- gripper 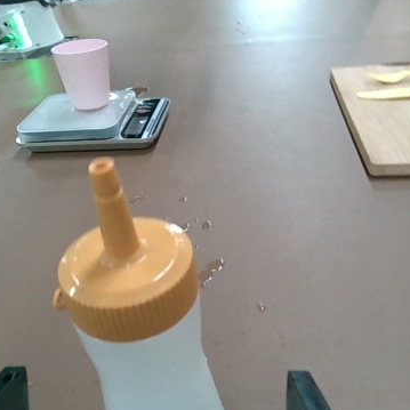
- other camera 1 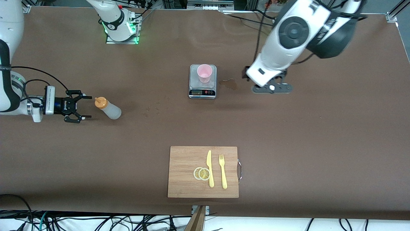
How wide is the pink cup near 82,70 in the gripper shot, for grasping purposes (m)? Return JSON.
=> {"estimate_m": 0.065}
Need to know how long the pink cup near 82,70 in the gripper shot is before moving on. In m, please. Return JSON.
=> {"estimate_m": 0.093}
